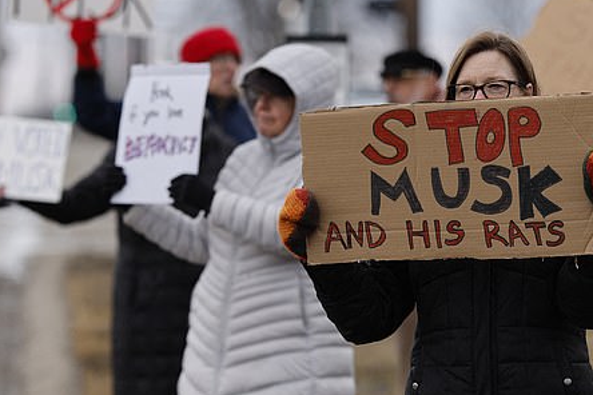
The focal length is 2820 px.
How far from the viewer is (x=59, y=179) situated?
1058cm

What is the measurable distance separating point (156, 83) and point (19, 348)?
1138 centimetres

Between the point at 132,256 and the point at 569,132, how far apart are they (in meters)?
4.58

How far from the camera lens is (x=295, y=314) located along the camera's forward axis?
867 centimetres

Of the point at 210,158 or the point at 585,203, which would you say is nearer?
the point at 585,203

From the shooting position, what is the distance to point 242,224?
852 cm

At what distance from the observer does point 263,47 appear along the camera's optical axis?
157 feet

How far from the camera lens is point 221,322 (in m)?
8.72

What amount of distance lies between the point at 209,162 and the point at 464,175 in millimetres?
3900

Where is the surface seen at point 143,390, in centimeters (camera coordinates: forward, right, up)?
(1055, -57, -72)

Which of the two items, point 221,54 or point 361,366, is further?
point 361,366

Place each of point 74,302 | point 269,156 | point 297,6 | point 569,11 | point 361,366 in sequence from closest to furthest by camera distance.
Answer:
point 269,156 → point 569,11 → point 361,366 → point 74,302 → point 297,6

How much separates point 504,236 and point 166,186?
316cm

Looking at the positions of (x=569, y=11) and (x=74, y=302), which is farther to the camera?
(x=74, y=302)

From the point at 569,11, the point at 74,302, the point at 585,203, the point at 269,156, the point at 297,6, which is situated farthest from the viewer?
the point at 297,6

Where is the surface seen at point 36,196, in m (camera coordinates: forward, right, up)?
(10.54, -0.97, 0.00)

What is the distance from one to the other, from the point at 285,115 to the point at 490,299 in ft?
7.80

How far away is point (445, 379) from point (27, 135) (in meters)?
4.87

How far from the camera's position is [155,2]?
1297 cm

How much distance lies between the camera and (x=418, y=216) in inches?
257

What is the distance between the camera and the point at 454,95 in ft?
22.3

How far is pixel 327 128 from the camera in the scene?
6648 millimetres

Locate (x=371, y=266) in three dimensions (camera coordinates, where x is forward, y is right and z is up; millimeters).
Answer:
(6740, 180, -164)
